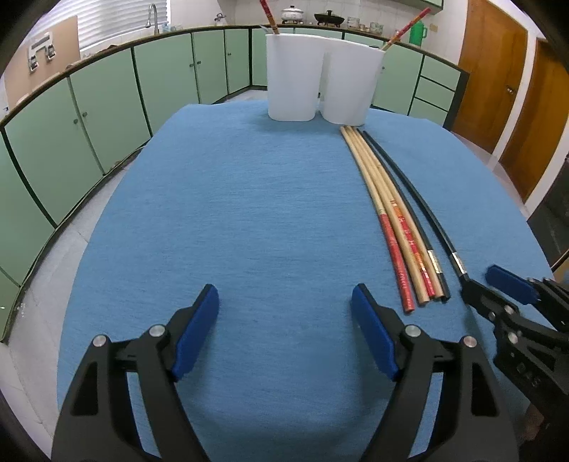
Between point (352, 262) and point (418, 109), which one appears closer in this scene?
point (352, 262)

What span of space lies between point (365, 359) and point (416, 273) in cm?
7.0

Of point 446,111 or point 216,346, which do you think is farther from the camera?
point 446,111

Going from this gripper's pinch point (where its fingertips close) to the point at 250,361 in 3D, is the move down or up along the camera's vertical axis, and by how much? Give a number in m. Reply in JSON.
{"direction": "down", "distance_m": 0.033}

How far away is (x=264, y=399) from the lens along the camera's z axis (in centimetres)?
8.7

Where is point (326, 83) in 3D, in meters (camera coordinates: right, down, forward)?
(0.052, -0.191, 0.228)

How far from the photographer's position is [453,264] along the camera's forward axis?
0.452 feet

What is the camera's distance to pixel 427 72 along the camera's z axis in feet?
3.939

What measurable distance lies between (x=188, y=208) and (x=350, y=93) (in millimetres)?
236

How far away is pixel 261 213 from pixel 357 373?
0.416 feet

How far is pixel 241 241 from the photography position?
14.8 cm

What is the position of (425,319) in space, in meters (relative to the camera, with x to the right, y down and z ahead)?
(0.091, 0.057, 0.113)

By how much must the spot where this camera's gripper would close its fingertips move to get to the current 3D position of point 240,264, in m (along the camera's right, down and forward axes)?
(-0.028, -0.015, 0.006)

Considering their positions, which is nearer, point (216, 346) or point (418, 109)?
point (216, 346)

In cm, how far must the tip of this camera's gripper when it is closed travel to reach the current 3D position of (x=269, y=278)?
1.2

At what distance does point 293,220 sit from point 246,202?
1.61 inches

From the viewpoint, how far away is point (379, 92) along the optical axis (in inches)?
62.46

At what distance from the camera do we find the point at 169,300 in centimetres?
11.8

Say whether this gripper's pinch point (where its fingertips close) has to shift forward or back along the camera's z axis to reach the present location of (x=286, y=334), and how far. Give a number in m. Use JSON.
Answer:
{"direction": "back", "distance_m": 0.020}

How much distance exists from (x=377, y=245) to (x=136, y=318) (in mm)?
172

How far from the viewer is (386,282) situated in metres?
0.131

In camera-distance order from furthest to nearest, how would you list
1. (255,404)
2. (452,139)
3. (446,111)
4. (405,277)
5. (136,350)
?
(446,111), (452,139), (405,277), (255,404), (136,350)

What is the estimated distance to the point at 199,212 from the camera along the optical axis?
164 millimetres

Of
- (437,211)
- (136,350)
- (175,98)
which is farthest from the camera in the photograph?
(175,98)

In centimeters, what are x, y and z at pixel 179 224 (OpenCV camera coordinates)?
(-8.2, -0.7, 15.6)

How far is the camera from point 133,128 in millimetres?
997
